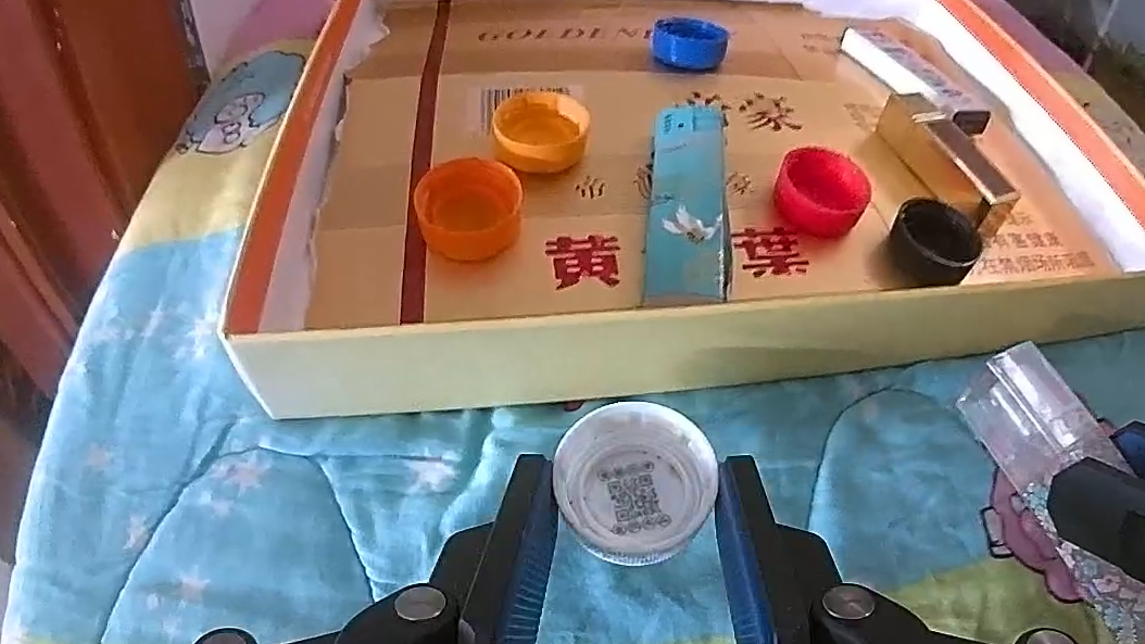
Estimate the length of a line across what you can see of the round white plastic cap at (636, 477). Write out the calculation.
Real size ≈ 3.2 cm
Endpoints: (636, 401), (636, 566)
Size in pixels = 566 − 401 = 165 px
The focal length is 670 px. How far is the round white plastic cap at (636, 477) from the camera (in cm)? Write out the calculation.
Distance = focal length × real size / size in pixels = 670 × 3.2 / 165 = 13.0 cm
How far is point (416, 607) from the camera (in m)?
0.077
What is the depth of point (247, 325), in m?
0.132
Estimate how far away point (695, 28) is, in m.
0.262
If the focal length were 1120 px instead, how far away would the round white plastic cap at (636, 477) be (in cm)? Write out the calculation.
Distance = focal length × real size / size in pixels = 1120 × 3.2 / 165 = 21.7 cm
